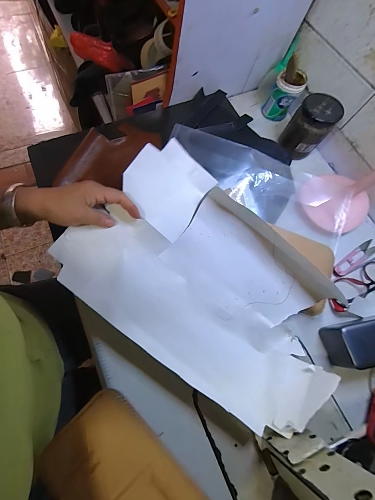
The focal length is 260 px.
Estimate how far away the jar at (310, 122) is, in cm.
45.8
